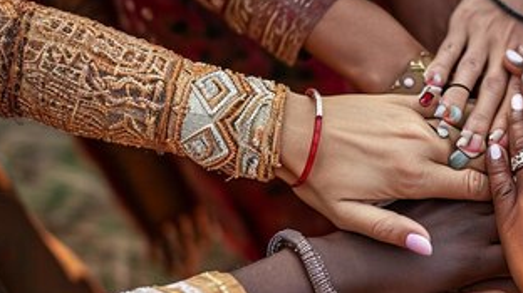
1. So how long's the red thread bracelet located at (312, 139), in centimetres?
Probably 5.4 cm.
2. Say the depth of the silver bangle located at (322, 290). Measure in centimetres.
About 89.5 cm from the camera.
